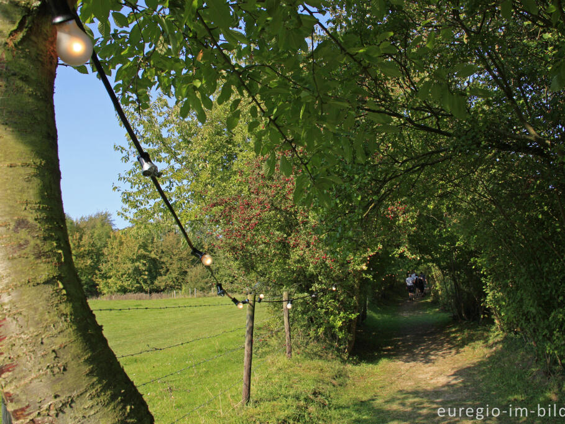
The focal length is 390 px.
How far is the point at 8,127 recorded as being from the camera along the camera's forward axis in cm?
153

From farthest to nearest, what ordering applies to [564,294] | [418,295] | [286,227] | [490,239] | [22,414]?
[418,295], [286,227], [490,239], [564,294], [22,414]

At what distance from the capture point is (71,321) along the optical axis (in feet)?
4.83

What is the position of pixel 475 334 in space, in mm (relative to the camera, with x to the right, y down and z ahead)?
(6356, 4047, 12929)

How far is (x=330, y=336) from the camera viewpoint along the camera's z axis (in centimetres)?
1122

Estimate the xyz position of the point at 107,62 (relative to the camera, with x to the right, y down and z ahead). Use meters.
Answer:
(-1.51, -1.30, 3.41)

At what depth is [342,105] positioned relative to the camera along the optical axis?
7.71 ft

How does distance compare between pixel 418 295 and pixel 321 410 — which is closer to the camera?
pixel 321 410

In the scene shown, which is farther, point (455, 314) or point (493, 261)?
point (455, 314)

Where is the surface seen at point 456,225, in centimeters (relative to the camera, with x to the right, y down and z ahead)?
(346, 28, 778)

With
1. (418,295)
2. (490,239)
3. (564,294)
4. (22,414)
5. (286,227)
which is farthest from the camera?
(418,295)

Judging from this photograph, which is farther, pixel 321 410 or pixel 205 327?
pixel 205 327

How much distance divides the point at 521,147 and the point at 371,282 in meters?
9.47

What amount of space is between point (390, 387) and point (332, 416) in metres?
2.53

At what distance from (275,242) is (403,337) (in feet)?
23.3

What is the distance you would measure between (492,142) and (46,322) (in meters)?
5.07

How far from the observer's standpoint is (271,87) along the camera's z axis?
2.73m

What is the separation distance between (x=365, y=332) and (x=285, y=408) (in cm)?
900

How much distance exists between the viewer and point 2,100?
154 centimetres

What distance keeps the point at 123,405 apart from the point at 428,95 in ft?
7.74

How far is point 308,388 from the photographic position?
26.3 ft

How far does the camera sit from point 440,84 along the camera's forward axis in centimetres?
239

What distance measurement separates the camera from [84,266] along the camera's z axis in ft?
150
